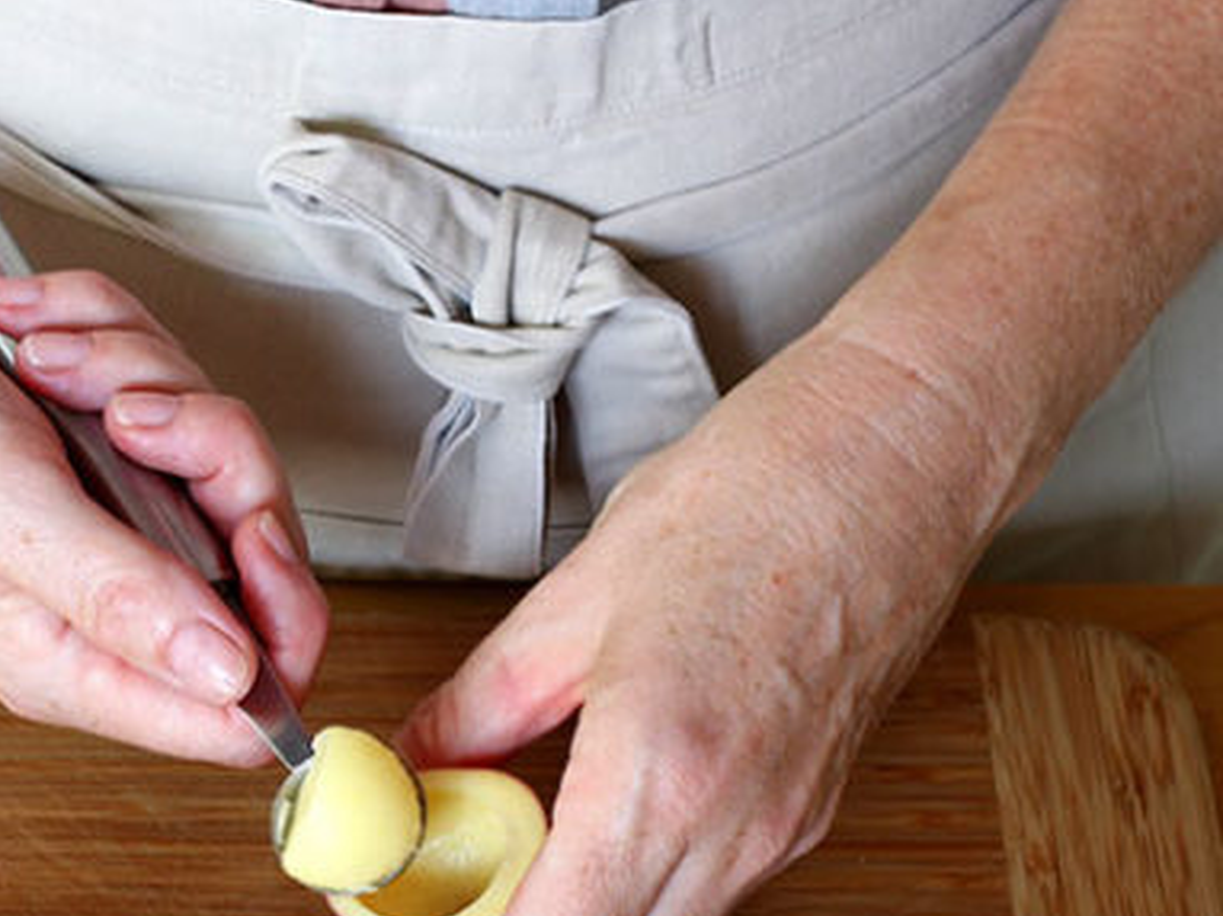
Estimate the apron tie knot near (494, 337)'s real width, not how big it looks in the image.
approximately 0.093 m
What distance separates the apron tie knot near (494, 337) from the camera?
approximately 0.993 m
